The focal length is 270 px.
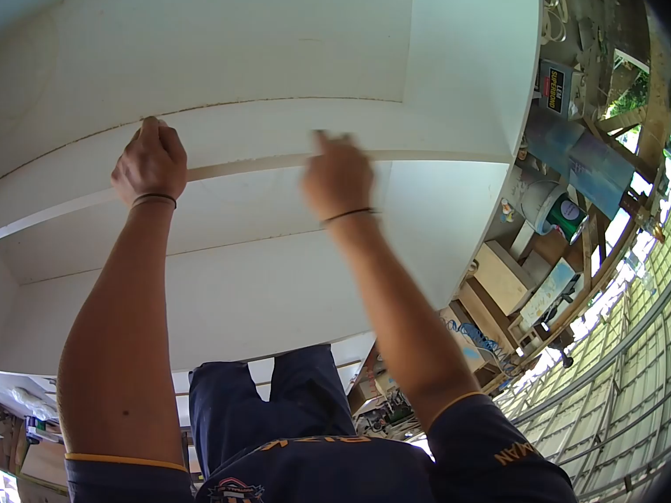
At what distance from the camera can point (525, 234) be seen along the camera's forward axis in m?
1.606

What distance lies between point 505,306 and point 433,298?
115.5 cm

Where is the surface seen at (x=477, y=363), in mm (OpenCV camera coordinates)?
(1141, 876, 1809)

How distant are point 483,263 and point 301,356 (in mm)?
1593

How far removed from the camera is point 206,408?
44.1 centimetres

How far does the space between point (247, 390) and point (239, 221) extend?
0.588 meters

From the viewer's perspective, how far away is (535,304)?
1.308 metres

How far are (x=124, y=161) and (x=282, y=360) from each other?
563 millimetres

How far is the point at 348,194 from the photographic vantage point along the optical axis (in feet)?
0.930

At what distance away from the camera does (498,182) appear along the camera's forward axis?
21.28 inches

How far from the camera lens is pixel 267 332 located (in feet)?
2.159

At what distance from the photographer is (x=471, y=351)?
176.5cm

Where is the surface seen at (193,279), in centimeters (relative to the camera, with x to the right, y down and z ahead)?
(-42.7, 8.6, 73.6)

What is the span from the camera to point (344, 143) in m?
0.298

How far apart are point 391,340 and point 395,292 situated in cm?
5.2

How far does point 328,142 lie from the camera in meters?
0.298

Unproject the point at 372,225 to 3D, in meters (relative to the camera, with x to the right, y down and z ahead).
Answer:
(0.039, -0.027, 0.282)

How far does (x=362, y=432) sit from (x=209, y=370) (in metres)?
4.774
